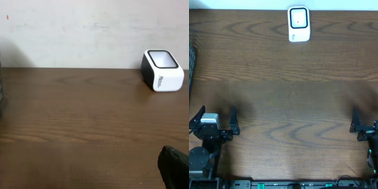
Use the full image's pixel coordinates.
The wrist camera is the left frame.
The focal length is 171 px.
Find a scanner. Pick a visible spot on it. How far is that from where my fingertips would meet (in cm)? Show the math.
Where the fingertips would meet: at (74, 155), depth ≈ 9.5 cm
Scanner: at (161, 69), depth ≈ 46.1 cm
Forward = object depth − fingertip depth = 46.1 − 9.5 = 36.6 cm
Right of the fingertips ≈ 23.4 cm
Down from the fingertips ≈ -10.3 cm
Distance = √(forward² + right² + down²) = √(36.6² + 23.4² + (-10.3)²) = 44.6 cm
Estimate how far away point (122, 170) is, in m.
0.275
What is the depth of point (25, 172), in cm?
26.9
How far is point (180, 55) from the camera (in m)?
0.597
